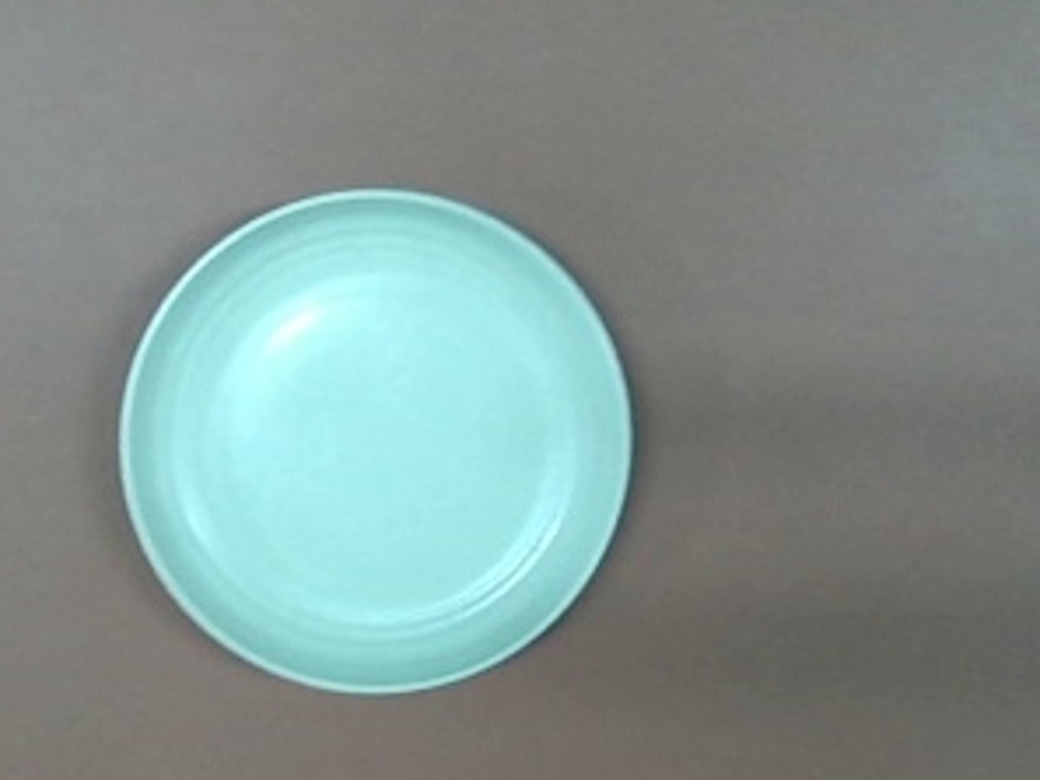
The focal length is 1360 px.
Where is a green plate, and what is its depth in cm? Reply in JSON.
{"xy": [372, 438], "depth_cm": 55.3}
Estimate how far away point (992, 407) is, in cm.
55.6
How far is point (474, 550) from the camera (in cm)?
55.9
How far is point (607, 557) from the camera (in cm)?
56.7
